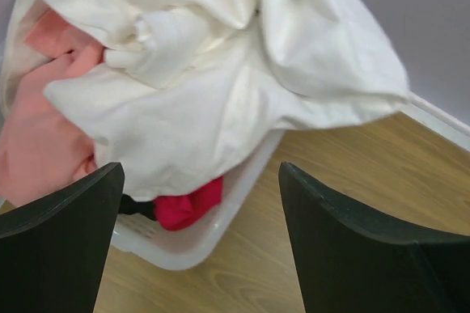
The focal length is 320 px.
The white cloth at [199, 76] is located 11.2 centimetres from the end effector's fingertips.
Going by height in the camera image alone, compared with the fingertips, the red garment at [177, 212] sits lower.
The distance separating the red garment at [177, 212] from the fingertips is 17.3 centimetres.
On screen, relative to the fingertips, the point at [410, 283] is lower.
